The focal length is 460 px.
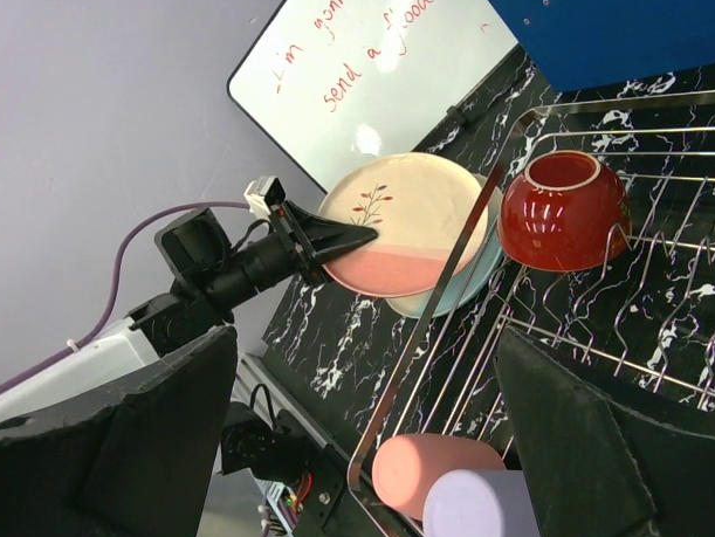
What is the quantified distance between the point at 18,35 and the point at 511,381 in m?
0.784

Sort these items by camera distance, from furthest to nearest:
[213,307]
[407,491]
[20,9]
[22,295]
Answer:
[22,295] > [20,9] > [213,307] > [407,491]

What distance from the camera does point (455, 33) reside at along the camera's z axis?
0.646 metres

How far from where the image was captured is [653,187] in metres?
0.430

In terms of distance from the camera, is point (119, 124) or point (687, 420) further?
point (119, 124)

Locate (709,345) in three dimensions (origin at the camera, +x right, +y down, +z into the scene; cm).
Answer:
(27.3, 6.0, 34.4)

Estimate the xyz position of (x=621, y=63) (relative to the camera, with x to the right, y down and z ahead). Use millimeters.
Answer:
(283, -219, 482)

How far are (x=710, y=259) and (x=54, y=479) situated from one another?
45.4 centimetres

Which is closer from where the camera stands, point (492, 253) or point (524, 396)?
point (524, 396)

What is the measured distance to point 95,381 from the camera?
0.447 m

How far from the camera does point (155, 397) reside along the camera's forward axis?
9.4 centimetres

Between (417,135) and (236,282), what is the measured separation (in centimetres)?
37.1

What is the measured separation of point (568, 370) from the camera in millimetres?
100

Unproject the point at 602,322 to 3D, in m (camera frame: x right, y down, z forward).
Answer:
(0.226, 0.050, 0.415)

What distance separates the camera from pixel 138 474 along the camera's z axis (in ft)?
0.289

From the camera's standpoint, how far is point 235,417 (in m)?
0.557

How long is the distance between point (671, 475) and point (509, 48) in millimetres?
689

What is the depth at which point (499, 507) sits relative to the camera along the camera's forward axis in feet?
0.856

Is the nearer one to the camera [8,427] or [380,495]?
[8,427]

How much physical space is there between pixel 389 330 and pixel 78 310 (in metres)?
0.504

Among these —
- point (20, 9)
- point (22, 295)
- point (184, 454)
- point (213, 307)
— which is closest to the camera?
point (184, 454)

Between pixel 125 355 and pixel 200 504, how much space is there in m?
0.385

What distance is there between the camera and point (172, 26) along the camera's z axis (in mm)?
711
